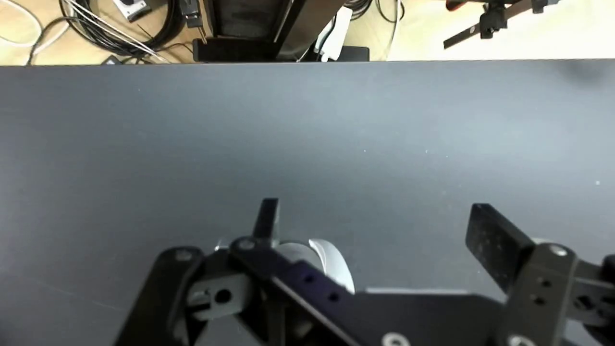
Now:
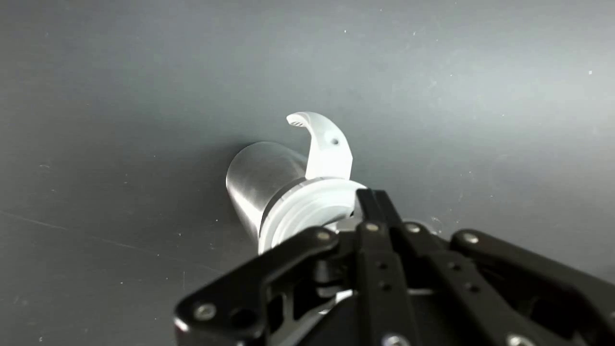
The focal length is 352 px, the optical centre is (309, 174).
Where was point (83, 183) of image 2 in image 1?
[139, 274]
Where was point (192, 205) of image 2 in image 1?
hidden
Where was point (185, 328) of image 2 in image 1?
on the gripper
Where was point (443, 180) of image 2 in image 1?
[452, 278]
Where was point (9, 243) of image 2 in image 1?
[76, 321]
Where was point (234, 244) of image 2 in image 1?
hidden
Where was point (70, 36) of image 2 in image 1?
[143, 158]
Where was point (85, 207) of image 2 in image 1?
[139, 293]
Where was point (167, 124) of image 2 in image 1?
[211, 227]
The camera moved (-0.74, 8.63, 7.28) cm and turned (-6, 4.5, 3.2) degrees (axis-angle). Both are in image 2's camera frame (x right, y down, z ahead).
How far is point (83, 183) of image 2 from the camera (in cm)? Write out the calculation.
Same point in image 1: (139, 274)
Lens distortion: small
With the camera's turn undone = (139, 274) rotated by (6, -4.5, -3.2) degrees = (113, 249)
Disparity in y = 249 − 183 = 66 px
Pixels from centre = 249 − 174 = 75 px
Depth = (focal length × move down − pixels from centre × move ahead) ÷ disparity = (352 × 8.63 − 75 × 7.28) ÷ 66 = (3037.76 − 546) ÷ 66 = 2491.76 ÷ 66 = 37.8 cm
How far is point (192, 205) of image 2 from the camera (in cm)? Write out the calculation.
Same point in image 1: hidden, so can't triangulate
Estimated depth ≈ 42.2 cm
